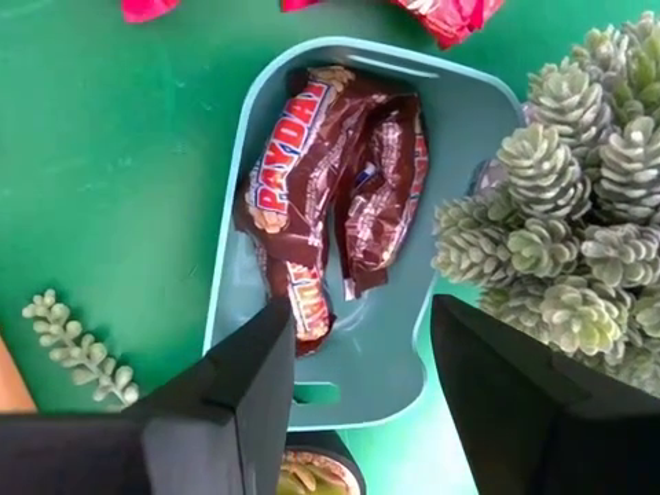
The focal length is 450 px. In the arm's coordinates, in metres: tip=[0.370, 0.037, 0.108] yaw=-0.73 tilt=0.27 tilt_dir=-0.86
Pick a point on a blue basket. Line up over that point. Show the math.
Blue basket: pixel (366, 362)
Going straight down, the gripper lands at: (290, 213)
Offset right in the image ≈ 0.038 m
Offset up in the image ≈ -0.085 m
Image right, in the arm's axes = (cos(yaw), sin(yaw)) = (cos(-0.73), sin(-0.73)) = (0.745, -0.667)
Image up, in the arm's axes = (-sin(yaw), cos(yaw)) = (0.667, 0.745)
Move = offset right × image right + offset up × image up = 0.038 × (0.745, -0.667) + (-0.085) × (0.667, 0.745) = (-0.028, -0.089) m
Target = tip + move = (0.370, 0.037) + (-0.028, -0.089) = (0.342, -0.052) m
Distance to move = √((-0.028)² + (-0.089)²) = 0.093 m
Already lined up (within 0.02 m)? 0.093 ≥ 0.02, so no
